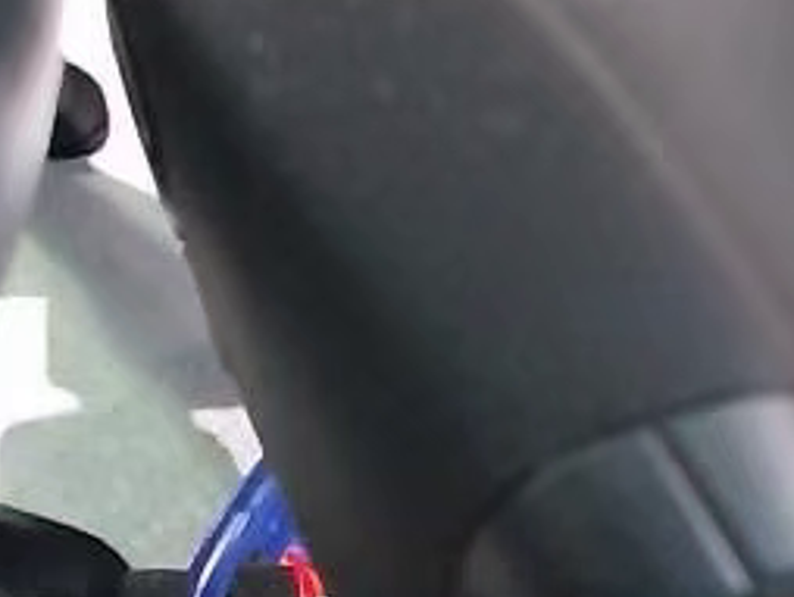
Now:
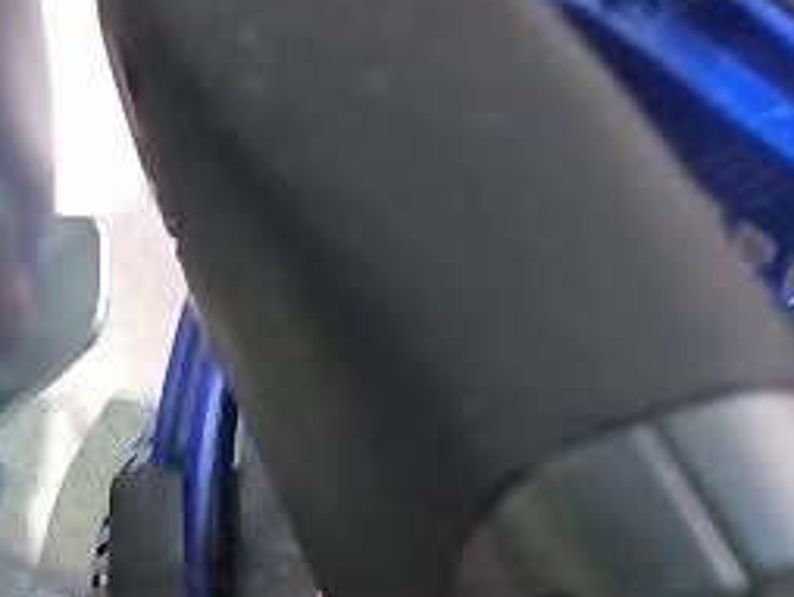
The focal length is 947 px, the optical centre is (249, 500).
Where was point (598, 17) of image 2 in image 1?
hidden
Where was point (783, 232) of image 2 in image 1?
hidden
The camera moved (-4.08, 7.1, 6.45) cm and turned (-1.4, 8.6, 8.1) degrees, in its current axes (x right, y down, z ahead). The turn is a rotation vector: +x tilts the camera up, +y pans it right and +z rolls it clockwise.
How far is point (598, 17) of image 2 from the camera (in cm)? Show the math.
Same point in image 1: hidden, so can't triangulate
Depth ≈ 27.0 cm
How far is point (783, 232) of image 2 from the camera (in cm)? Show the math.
Same point in image 1: hidden, so can't triangulate
Depth ≈ 33.5 cm
